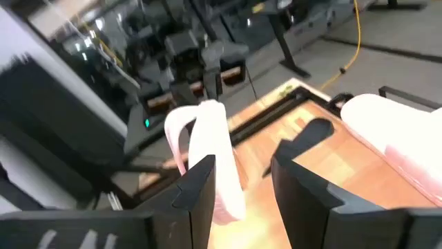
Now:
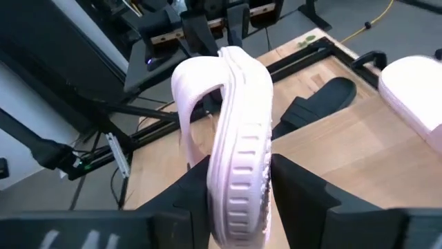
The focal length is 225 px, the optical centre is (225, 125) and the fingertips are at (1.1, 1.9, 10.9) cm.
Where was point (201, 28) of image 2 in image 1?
[184, 90]
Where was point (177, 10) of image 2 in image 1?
[167, 80]
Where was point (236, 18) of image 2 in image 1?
[211, 81]
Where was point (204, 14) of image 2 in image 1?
[186, 81]
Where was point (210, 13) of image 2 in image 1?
[191, 80]
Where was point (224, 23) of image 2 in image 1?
[202, 86]
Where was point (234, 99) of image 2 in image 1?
[203, 128]
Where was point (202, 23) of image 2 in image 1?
[185, 87]
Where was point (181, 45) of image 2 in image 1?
[172, 105]
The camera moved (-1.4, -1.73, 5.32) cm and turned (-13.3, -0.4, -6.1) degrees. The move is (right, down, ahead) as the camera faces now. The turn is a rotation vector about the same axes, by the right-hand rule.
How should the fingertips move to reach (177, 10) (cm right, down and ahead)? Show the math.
Match in image 1: (167, 80)
Lens distortion: small
With the camera's turn undone = (167, 80) rotated by (13.3, 0.4, 6.1) degrees = (172, 16)
Parallax in y = 16 - 10 = 6 px, too small to triangulate
Depth ≈ 26.9 cm
Right of the camera = (x - centre x) × depth / focal length = (177 - 225) × 26.9 / 225 = -5.7 cm
Down from the camera = (y - centre y) × depth / focal length = (10 - 125) × 26.9 / 225 = -13.7 cm
Offset = (right, down, depth) - fingertips = (-5.7, -13.7, 26.9) - (1.1, 1.9, 10.9) = (-6.8, -15.6, 16.0) cm
Between the fingers? no
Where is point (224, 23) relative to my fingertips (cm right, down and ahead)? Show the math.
Match in image 1: (202, 86)
Lens distortion: small, but there's too little parallax to triangulate reliably
Depth ≈ 28.2 cm
Right of the camera = (x - centre x) × depth / focal length = (224 - 225) × 28.2 / 225 = -0.1 cm
Down from the camera = (y - centre y) × depth / focal length = (23 - 125) × 28.2 / 225 = -12.8 cm
Offset = (right, down, depth) - fingertips = (-0.1, -12.8, 28.2) - (1.1, 1.9, 10.9) = (-1.2, -14.7, 17.3) cm
Between the fingers? no
